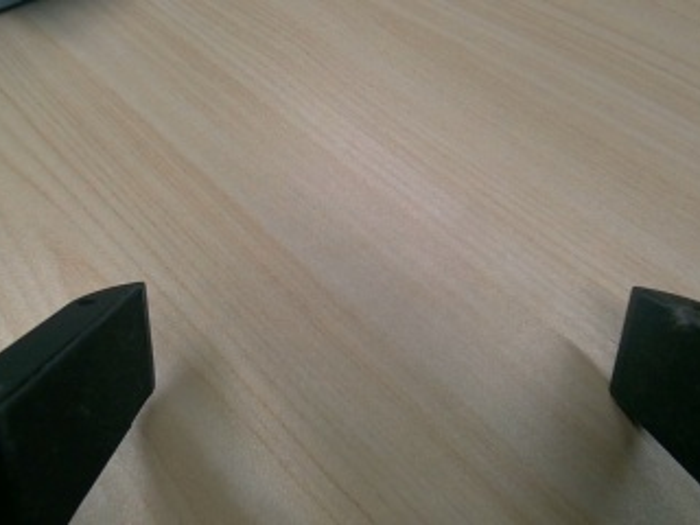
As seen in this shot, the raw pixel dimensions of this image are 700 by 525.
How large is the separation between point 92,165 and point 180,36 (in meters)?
0.052

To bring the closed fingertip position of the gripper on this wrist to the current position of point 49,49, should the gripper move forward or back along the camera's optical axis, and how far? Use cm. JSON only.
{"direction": "forward", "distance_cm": 3.0}

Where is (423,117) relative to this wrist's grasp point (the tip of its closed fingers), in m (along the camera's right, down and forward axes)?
(0.014, -0.044, 0.012)

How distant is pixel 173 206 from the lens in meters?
0.112

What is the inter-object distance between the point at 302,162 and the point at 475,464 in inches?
3.04

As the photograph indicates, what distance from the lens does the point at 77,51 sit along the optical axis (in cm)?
14.2

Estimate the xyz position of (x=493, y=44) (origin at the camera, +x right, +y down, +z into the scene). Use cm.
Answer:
(4.1, -6.3, 13.8)

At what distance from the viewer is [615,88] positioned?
0.129 meters

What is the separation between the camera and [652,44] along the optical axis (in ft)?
0.450

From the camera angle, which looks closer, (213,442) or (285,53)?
(213,442)

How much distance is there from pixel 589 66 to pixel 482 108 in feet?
0.114

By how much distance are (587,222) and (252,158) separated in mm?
81

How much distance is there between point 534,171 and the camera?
0.387 ft

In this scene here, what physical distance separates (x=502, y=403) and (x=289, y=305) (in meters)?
0.047

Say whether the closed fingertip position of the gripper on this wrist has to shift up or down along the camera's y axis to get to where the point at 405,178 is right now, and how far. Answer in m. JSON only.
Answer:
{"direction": "up", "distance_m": 0.027}

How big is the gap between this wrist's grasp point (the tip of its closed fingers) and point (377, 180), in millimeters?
27

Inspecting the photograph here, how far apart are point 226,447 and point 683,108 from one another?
0.138 m

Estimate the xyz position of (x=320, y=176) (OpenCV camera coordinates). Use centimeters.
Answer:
(-0.7, -2.1, 11.6)

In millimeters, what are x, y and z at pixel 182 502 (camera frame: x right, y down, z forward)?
(-30, 43, 84)

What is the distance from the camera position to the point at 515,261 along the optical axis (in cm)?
10.6

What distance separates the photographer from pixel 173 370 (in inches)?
3.74

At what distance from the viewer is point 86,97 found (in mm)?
132

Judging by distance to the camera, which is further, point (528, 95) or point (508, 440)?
point (528, 95)

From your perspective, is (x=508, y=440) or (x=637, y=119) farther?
(x=637, y=119)

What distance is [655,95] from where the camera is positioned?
0.128 metres
